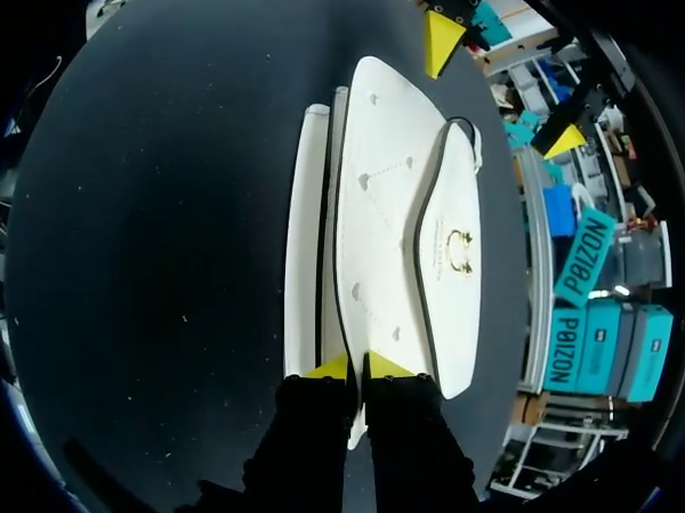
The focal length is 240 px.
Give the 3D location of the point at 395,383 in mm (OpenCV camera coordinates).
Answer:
(18, 45, 75)

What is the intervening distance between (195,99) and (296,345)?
0.534ft

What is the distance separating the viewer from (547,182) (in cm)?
78.2

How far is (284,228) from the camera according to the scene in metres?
0.14

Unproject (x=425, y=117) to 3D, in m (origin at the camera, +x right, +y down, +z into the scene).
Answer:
(0.053, -0.092, 0.134)

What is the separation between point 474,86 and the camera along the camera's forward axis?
354 mm

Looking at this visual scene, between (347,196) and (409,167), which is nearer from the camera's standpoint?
(347,196)

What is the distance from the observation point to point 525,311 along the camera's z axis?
1.210 feet

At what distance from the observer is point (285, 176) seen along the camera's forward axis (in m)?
0.14

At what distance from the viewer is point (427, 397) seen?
0.07 meters

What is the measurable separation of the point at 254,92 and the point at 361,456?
0.28m

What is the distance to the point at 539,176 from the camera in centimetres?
67.0

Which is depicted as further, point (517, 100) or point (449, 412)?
point (517, 100)

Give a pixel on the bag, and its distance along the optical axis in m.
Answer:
[386, 224], 0.112 m

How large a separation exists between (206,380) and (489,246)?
1.069 feet

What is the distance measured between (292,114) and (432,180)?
101 mm

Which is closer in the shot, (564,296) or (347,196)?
(347,196)

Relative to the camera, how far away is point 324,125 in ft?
0.50
